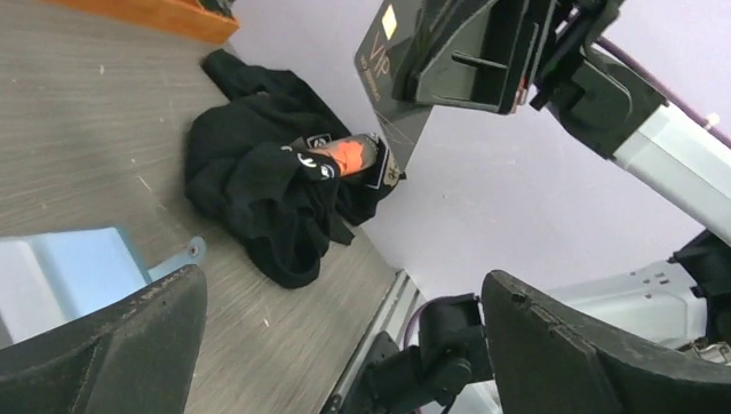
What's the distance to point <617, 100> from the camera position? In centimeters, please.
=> Approximately 35.0 cm.
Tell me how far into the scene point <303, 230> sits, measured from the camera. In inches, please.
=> 22.2 in, roughly.
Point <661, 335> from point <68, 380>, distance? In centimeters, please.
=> About 49.7 cm.
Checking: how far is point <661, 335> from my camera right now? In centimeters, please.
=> Point <661, 335> sits about 44.8 cm away.
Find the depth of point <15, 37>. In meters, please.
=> Roughly 0.410 m.
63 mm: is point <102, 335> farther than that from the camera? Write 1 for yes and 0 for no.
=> 1
